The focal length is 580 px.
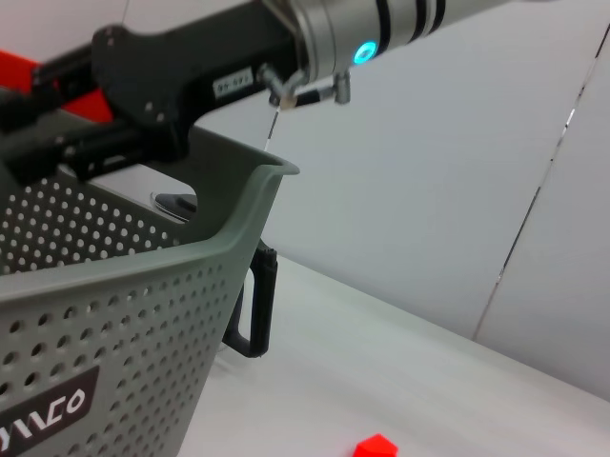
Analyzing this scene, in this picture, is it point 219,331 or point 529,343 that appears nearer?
point 219,331

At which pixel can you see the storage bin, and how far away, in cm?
(125, 325), 22.0 cm

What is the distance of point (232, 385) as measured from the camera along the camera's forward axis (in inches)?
18.54

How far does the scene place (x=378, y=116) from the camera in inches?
32.85

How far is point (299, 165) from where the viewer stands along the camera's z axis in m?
0.882

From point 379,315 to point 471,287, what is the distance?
14.7 centimetres

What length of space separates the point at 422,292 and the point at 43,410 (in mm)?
705

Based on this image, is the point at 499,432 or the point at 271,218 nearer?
the point at 499,432

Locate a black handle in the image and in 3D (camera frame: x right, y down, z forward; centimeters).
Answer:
(259, 308), at (-3.1, 6.2, 47.0)

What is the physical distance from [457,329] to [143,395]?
653 millimetres

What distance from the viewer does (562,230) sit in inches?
30.48

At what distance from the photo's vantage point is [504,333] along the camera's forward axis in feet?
2.670

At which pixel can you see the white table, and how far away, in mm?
(410, 382), 599 mm

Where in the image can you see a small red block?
(376, 446)

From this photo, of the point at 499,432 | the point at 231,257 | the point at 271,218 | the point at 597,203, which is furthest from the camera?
the point at 271,218

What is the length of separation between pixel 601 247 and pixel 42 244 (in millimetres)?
672

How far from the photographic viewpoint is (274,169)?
0.923 ft

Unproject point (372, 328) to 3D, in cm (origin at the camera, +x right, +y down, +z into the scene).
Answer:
(9.0, 11.9, 71.4)

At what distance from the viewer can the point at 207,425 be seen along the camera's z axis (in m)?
0.409

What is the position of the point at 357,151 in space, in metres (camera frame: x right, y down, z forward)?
(0.087, -0.118, 0.851)

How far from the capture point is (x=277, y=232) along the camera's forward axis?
90.9cm
